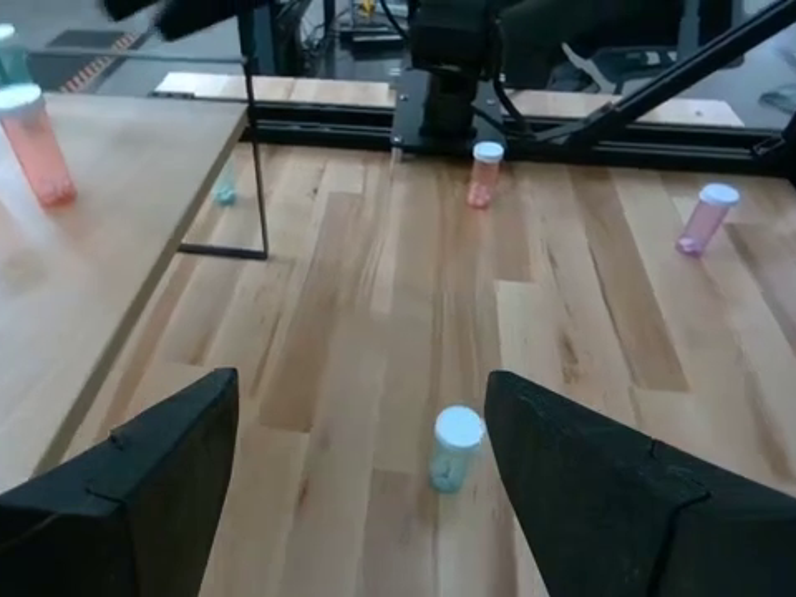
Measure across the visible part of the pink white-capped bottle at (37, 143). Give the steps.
True span ≈ 2.3 cm
Edges: (14, 152), (55, 138)
Span in the image = √((55 - 14)² + (152 - 138)²) = 43 px
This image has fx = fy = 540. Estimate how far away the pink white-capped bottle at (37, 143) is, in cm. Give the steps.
Distance from the camera = focal length · true span / span in the image = 540 · 2.3 / 43 = 28.9 cm
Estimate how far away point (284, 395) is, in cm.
38.7
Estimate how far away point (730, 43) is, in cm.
48.3
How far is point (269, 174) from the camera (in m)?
0.592
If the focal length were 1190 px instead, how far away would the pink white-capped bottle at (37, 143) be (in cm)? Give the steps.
Distance from the camera = focal length · true span / span in the image = 1190 · 2.3 / 43 = 63.7 cm
